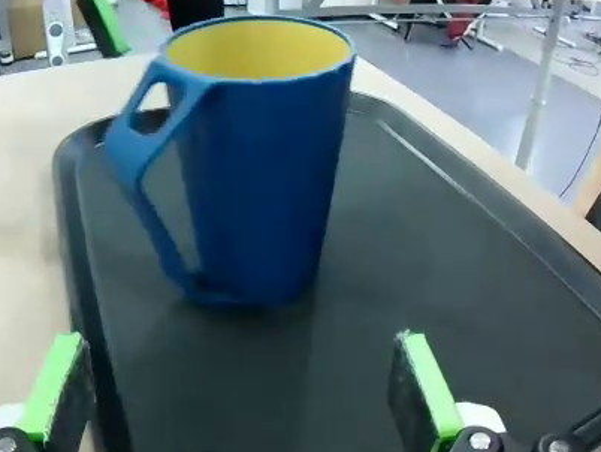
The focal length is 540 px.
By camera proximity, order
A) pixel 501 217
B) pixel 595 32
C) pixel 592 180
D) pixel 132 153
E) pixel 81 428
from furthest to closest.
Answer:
1. pixel 595 32
2. pixel 592 180
3. pixel 501 217
4. pixel 132 153
5. pixel 81 428

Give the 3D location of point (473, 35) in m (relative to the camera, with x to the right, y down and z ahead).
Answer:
(1.318, -1.395, 3.723)

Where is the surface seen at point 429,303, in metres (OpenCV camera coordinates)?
(0.066, 0.039, 0.266)

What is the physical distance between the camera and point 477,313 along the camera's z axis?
26.1 cm

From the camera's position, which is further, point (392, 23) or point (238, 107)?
point (392, 23)

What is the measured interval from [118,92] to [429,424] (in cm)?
43.2

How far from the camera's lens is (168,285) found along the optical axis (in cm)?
26.2

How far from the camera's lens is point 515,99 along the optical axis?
9.221 ft

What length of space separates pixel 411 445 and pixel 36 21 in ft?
9.206

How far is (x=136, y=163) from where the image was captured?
0.580ft

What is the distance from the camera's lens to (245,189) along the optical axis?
20.5 cm

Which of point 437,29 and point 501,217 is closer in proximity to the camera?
point 501,217

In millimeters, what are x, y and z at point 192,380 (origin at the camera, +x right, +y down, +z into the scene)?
(-44, 65, 217)

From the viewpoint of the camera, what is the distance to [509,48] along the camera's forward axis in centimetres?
357.1

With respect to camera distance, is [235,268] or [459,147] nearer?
[235,268]

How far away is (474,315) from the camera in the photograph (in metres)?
0.260

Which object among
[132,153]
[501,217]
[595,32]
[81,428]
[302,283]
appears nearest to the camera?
[81,428]

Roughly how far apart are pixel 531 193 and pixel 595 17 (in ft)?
17.698

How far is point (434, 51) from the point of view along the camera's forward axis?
131.04 inches

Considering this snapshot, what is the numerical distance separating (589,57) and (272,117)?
444.1 centimetres

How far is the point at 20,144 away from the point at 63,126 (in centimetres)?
4.1

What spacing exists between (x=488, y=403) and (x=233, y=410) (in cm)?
10.8

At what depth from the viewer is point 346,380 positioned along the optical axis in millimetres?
224
